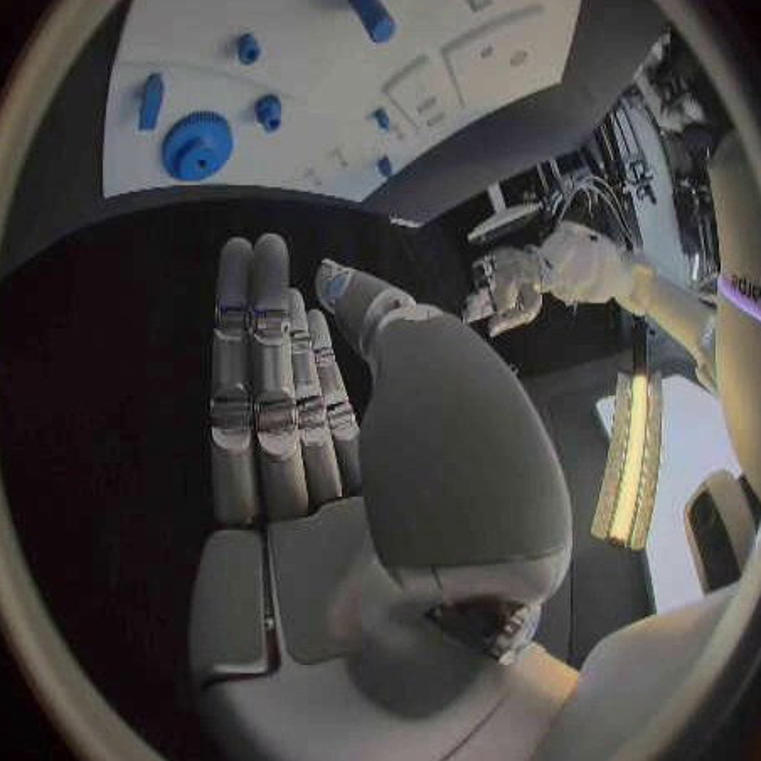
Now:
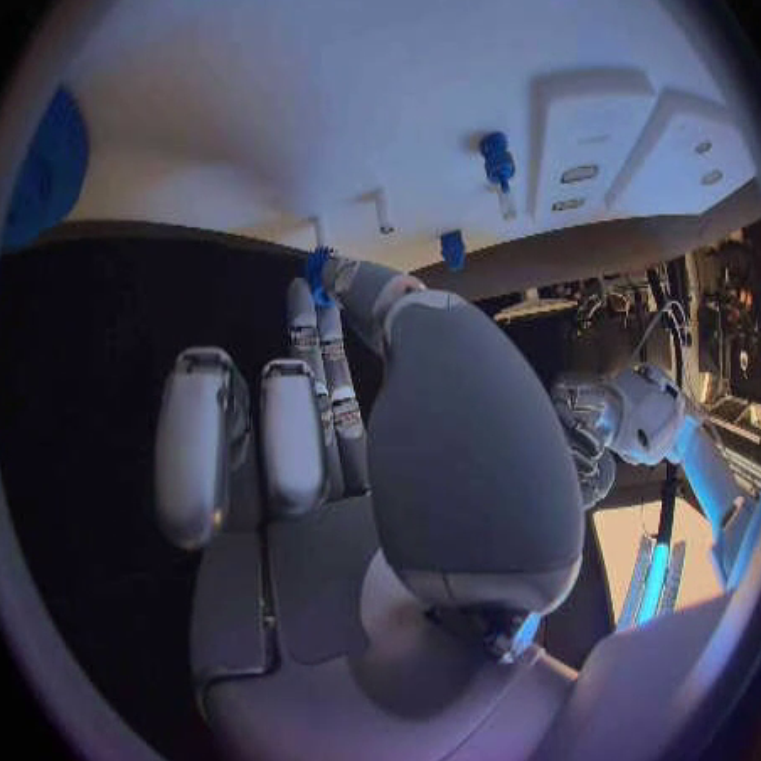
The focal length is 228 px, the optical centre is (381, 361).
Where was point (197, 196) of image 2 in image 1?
[264, 167]
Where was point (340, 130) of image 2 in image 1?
[322, 130]
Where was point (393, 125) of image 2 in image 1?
[341, 122]
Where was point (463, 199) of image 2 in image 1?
[384, 139]
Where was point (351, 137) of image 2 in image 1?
[326, 131]
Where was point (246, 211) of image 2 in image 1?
[283, 172]
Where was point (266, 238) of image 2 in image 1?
[290, 186]
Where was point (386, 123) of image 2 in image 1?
[338, 122]
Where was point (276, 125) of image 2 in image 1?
[300, 134]
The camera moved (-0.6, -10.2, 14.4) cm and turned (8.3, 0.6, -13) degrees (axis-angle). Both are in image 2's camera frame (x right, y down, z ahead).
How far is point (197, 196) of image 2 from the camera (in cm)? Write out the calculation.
Same point in image 1: (264, 167)
Lens distortion: too large to triangulate
Depth ≈ 7.6 cm
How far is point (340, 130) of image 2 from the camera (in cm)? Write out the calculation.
Same point in image 1: (322, 130)
Lens distortion: too large to triangulate
Depth ≈ 7.1 cm
